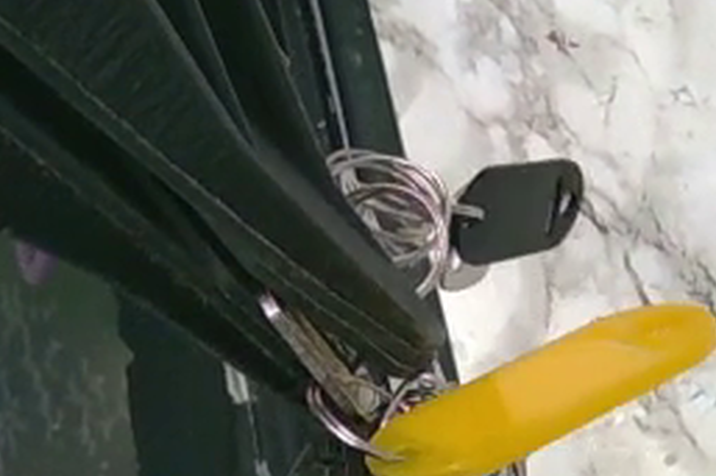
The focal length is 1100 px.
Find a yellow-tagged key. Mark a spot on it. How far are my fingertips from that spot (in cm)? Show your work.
Where the fingertips would meet: at (380, 468), depth ≈ 14.9 cm
Yellow-tagged key: at (480, 427), depth ≈ 13.1 cm
Ahead = object depth - fingertip depth = 13.1 - 14.9 = -1.8 cm
Right of the fingertips ≈ 1.3 cm
Down from the fingertips ≈ -0.7 cm
Distance = √(ahead² + right² + down²) = √((-1.8)² + 1.3² + (-0.7)²) = 2.3 cm
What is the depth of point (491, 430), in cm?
13.0
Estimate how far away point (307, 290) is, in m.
0.135
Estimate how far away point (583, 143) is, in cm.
42.1
